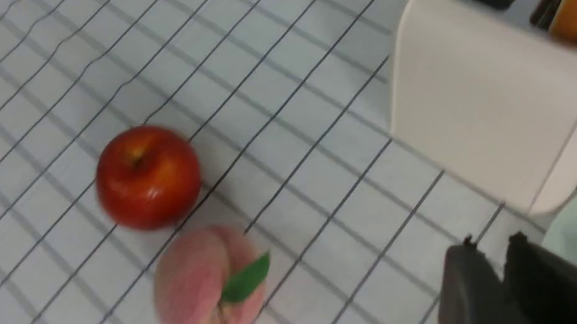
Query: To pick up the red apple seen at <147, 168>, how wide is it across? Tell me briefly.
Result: Looks like 0.081 m.
